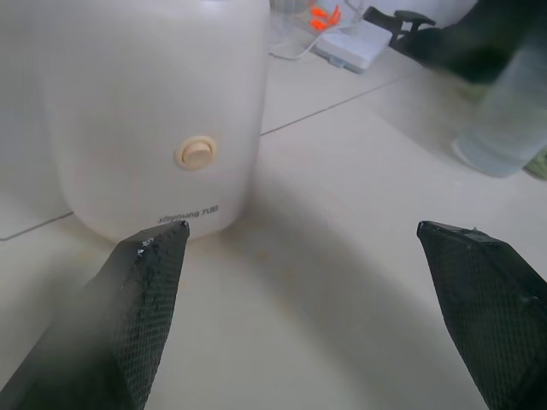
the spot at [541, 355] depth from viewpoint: 0.06 meters
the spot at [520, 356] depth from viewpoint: 0.06 meters
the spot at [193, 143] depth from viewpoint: 0.17 meters
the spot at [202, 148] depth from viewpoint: 0.18 meters
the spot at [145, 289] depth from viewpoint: 0.07 meters
